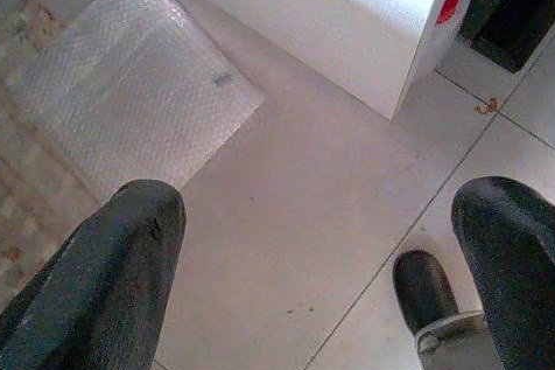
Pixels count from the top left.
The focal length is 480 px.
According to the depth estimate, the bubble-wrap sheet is 28 inches from the camera.
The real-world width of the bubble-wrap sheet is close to 11 inches.
